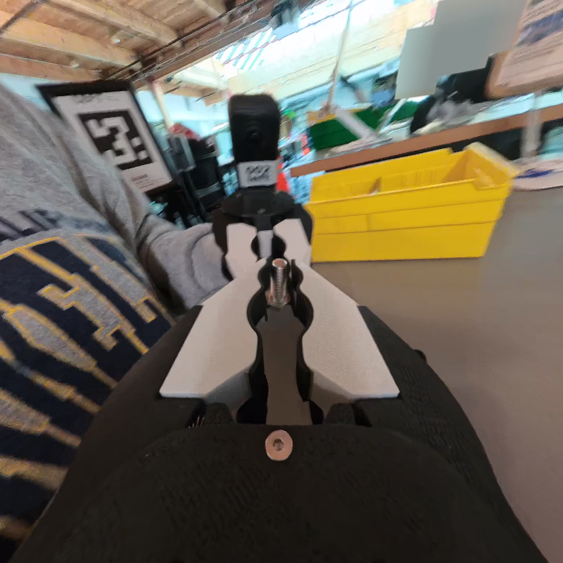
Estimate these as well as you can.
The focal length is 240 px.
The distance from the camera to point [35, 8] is 3337 mm.
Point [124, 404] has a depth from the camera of 62 mm.
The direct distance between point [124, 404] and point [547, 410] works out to 239 mm.
